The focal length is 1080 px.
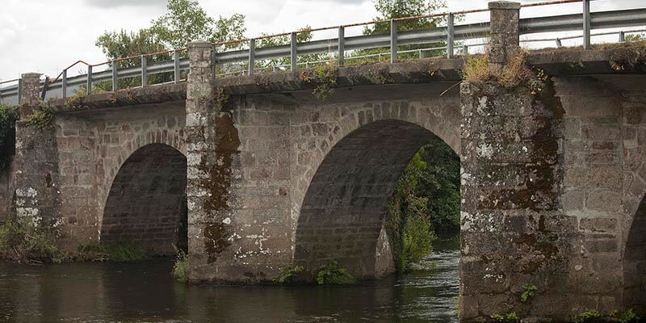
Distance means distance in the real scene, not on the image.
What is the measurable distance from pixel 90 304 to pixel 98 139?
8.80m

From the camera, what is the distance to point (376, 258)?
22656mm

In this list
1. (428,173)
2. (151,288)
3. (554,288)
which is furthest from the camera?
(428,173)

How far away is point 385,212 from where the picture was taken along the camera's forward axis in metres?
22.3

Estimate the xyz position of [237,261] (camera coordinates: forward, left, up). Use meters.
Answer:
(20.67, 1.65, -1.91)

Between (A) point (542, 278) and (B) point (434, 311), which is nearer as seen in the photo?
(A) point (542, 278)

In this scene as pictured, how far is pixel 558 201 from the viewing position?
49.1ft

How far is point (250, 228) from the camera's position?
67.7ft

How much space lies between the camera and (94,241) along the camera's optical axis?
27.6 meters

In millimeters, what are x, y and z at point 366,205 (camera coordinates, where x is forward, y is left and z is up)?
(21781, -871, -887)

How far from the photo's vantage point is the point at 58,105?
26812 mm

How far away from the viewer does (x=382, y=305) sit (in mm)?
18578

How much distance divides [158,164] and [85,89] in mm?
2586

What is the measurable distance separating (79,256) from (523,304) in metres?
15.1

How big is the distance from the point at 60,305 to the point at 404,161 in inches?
282

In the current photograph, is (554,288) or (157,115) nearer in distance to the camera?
(554,288)

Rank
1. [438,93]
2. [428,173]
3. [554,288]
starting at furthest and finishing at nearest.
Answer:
[428,173] > [438,93] > [554,288]

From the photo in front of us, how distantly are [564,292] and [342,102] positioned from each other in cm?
632

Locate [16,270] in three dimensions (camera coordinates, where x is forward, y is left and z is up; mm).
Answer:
(24906, 7063, -2522)

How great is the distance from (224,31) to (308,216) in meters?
21.3

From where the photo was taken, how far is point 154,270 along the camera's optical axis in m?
25.3

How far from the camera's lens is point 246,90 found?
66.4 feet
